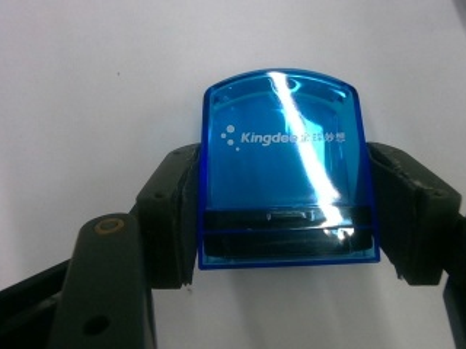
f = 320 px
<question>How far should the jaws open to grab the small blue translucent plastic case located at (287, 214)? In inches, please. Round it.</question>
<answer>My estimate is 2 in.</answer>
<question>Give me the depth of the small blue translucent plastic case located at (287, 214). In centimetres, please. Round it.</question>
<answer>Somewhere near 9 cm.</answer>
